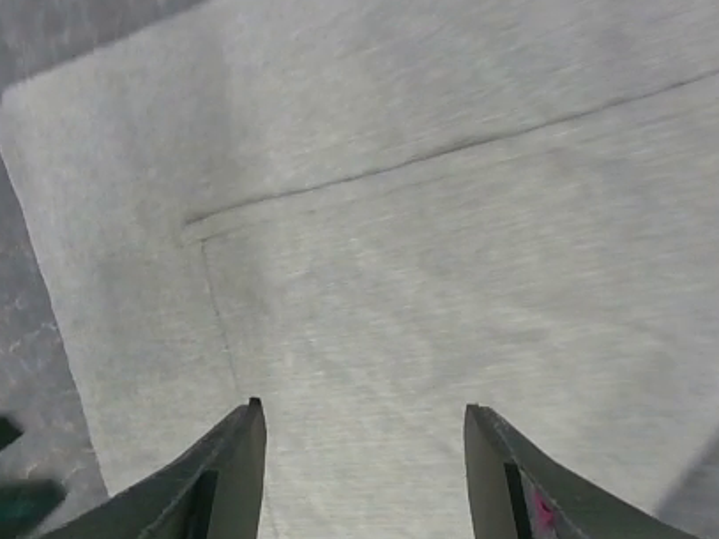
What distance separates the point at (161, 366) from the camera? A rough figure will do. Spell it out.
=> four hundred one millimetres
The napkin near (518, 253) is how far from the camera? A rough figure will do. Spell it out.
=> three hundred nine millimetres
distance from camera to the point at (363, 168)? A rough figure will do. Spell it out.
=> three hundred thirty-six millimetres
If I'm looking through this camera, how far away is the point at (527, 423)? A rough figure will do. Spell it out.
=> three hundred fifteen millimetres
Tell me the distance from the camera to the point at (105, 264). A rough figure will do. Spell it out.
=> four hundred nine millimetres
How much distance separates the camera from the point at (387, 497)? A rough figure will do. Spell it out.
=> three hundred fifty millimetres
